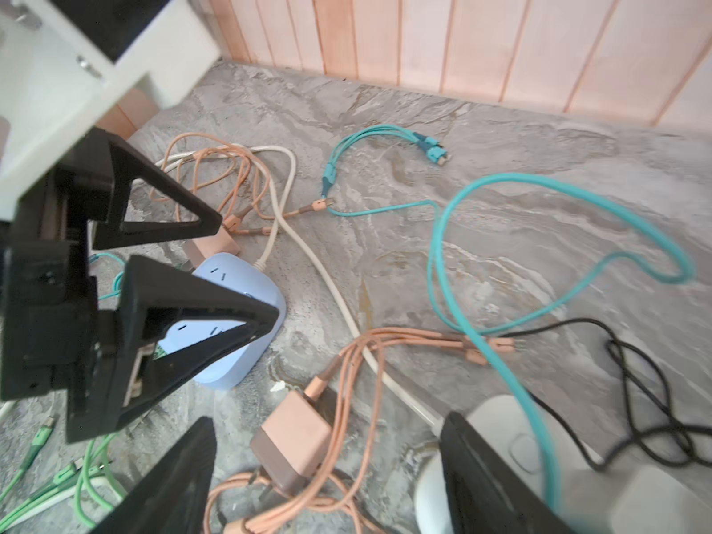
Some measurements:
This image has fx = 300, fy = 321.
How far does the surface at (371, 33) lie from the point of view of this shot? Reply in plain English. Close to 0.419 m.
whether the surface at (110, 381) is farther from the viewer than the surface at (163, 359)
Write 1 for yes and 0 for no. 0
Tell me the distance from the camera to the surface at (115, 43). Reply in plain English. It's roughly 0.081 m from the lens.
